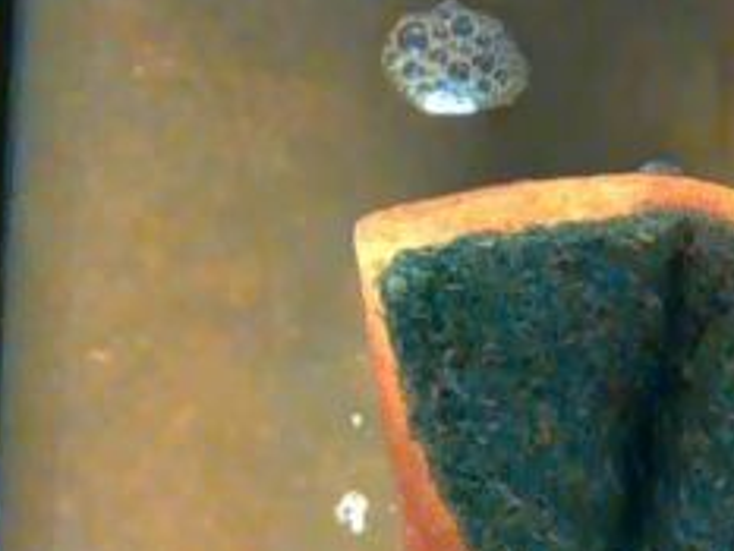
1. Camera-to-surface at (89, 272) range?
1) 40.9cm 2) 21.1cm
2
2. Camera-to-surface at (562, 489) range?
1) 11.8cm 2) 8.2cm 3) 17.0cm
2
3. What's the length of the vector from the surface at (464, 228) to the surface at (357, 391)?
1) 11.8cm 2) 25.7cm
1
4. Find the depth of the surface at (275, 483).
1) 20.5cm 2) 12.0cm 3) 4.1cm 4) 7.0cm
1
